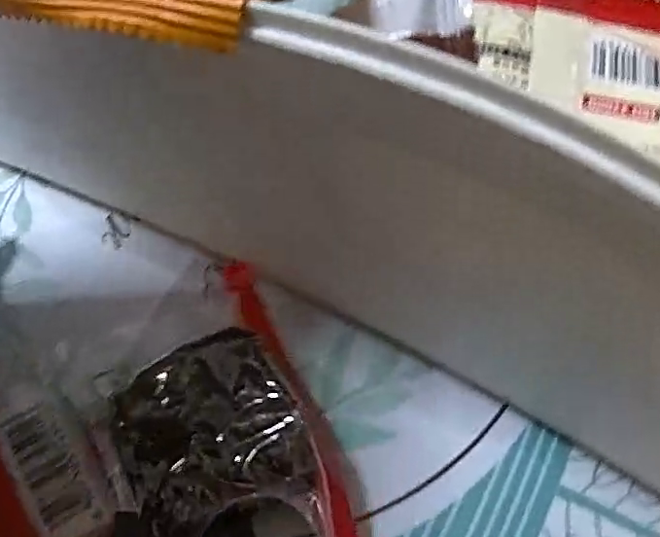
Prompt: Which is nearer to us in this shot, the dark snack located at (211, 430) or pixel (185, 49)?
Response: pixel (185, 49)

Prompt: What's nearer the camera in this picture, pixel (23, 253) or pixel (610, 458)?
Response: pixel (610, 458)

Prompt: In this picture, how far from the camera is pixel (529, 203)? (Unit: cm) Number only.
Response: 8.3

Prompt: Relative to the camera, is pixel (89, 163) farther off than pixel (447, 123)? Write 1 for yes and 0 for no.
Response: 1

